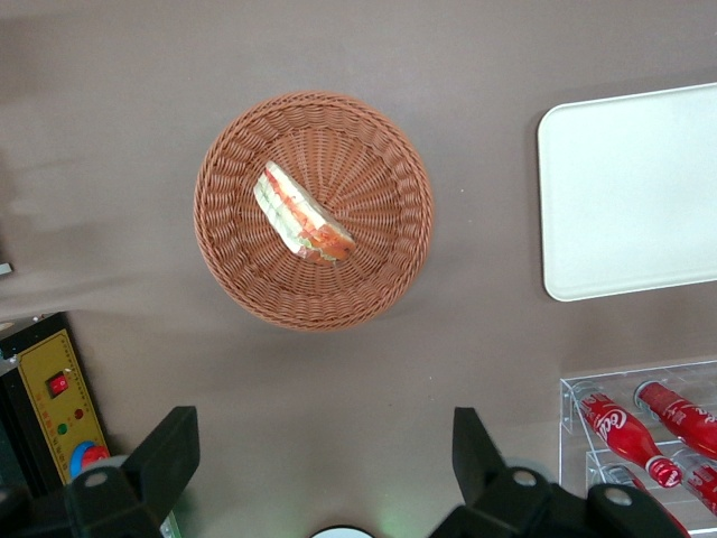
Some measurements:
my fingertips and the basket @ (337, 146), less than 100cm apart? Format: JSON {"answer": true}
